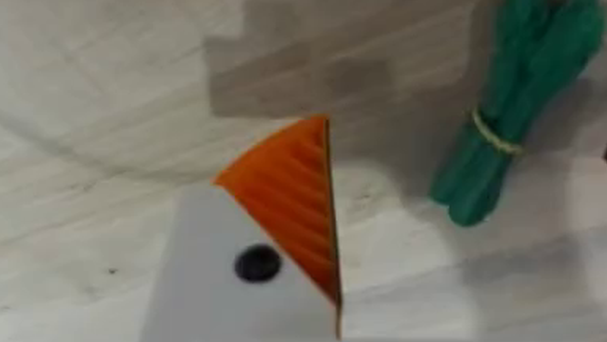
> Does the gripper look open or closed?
It looks closed
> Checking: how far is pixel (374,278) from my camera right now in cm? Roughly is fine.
28
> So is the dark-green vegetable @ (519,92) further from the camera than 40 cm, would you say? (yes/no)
No.
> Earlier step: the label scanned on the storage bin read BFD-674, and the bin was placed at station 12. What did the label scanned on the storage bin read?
The label on the storage bin read BFD-674.
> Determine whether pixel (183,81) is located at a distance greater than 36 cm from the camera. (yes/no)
No.
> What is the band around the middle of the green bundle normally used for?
Holding things together
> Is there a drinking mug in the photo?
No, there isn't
